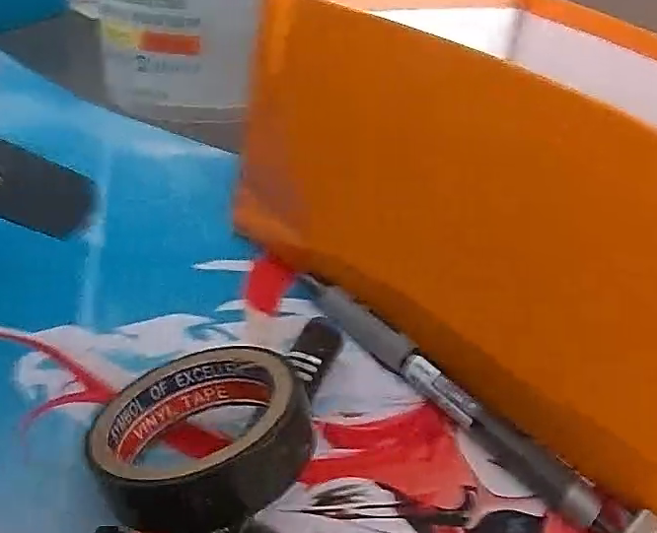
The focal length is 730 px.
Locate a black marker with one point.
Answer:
(316, 353)

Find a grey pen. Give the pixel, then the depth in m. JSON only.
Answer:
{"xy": [478, 427], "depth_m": 0.214}

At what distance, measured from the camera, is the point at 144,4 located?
1.201ft

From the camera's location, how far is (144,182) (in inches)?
12.79

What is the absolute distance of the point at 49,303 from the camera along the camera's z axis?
23.9 cm

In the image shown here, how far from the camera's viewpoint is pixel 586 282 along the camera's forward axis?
0.19m

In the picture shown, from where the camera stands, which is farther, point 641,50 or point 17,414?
point 641,50

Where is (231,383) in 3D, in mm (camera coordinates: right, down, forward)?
(-23, 28, 173)

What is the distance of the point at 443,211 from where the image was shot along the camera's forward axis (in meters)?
0.22

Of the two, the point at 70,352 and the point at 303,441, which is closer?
the point at 303,441

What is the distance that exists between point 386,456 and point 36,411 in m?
0.10

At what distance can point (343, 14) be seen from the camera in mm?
224

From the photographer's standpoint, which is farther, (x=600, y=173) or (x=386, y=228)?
(x=386, y=228)

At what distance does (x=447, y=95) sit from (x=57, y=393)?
0.466ft

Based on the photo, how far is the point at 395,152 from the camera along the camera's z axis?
224 mm

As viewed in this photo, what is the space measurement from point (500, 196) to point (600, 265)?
34 millimetres

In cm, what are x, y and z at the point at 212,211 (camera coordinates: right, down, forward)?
(-4.9, -2.4, 31.1)

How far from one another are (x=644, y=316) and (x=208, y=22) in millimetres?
277

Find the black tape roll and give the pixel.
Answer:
(202,446)

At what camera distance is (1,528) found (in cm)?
15.8
